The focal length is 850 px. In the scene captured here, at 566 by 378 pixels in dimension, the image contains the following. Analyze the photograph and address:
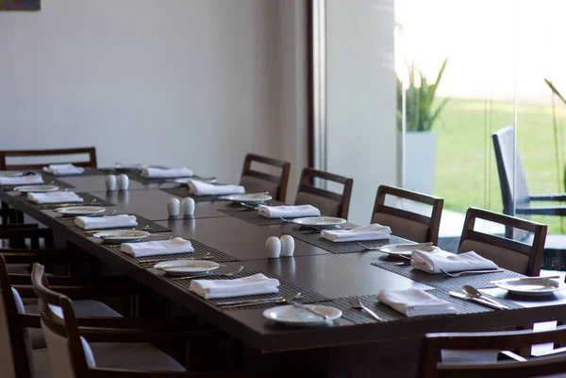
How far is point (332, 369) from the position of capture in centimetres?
241

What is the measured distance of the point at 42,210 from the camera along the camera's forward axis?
3.68 metres

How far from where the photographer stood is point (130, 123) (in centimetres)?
611

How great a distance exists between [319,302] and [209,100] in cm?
429

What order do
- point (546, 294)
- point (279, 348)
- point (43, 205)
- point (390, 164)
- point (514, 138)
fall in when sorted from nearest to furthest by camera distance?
point (279, 348), point (546, 294), point (43, 205), point (514, 138), point (390, 164)

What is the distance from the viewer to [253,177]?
478cm

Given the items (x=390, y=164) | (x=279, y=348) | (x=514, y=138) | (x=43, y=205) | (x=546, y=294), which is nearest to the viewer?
(x=279, y=348)

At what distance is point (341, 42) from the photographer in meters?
5.95

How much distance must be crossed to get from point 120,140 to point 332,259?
3.69 m

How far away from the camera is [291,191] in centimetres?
636

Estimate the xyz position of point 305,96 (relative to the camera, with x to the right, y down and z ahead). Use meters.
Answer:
(0.16, -0.67, 6.19)

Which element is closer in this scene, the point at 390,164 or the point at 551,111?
the point at 551,111

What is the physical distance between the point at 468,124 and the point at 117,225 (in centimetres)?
241

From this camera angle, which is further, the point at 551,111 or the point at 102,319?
the point at 551,111

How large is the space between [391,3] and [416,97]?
640 mm

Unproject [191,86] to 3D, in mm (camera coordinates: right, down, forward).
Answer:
(-673, -749, 6242)

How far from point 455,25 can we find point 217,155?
2174 mm

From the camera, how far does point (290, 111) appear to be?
629 cm

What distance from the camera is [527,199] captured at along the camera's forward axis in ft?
14.8

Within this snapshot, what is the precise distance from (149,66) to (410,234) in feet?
10.8

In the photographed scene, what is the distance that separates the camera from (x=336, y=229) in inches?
127

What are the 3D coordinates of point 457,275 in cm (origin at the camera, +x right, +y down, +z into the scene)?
(50, 25, 246)

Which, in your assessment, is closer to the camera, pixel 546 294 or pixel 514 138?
pixel 546 294
